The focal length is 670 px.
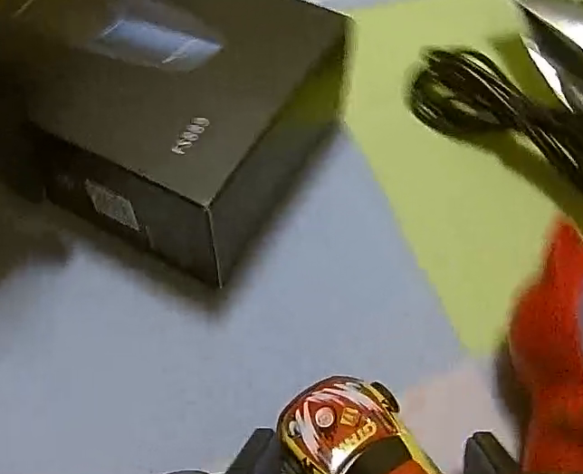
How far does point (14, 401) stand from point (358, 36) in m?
0.18

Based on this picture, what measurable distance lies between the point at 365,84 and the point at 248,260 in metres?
0.08

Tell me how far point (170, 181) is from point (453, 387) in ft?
0.30

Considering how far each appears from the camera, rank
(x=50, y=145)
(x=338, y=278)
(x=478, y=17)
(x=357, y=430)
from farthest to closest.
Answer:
(x=478, y=17), (x=338, y=278), (x=50, y=145), (x=357, y=430)

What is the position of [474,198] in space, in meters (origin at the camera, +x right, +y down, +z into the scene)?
(0.058, -0.013, 0.212)

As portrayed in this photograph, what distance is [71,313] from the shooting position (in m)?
0.19

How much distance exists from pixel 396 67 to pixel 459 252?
80mm

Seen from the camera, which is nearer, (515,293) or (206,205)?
(206,205)

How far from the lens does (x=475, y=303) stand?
0.19m

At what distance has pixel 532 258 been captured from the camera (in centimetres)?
20.1

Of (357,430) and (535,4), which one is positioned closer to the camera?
(357,430)

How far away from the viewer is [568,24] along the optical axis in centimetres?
22.0

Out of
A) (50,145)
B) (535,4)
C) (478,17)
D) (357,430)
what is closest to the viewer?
(357,430)

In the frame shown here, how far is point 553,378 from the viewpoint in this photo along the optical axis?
0.15m

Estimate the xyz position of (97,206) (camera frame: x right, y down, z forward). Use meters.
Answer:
(-0.055, -0.009, 0.187)

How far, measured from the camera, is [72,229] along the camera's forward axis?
20.2 centimetres

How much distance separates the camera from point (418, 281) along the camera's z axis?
7.71 inches

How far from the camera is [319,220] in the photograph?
0.21 metres

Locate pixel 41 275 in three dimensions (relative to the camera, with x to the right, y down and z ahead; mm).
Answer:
(-75, 10, 194)

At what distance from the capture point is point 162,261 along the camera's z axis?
195 millimetres

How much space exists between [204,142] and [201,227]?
21mm

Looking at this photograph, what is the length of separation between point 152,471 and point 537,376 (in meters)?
0.10
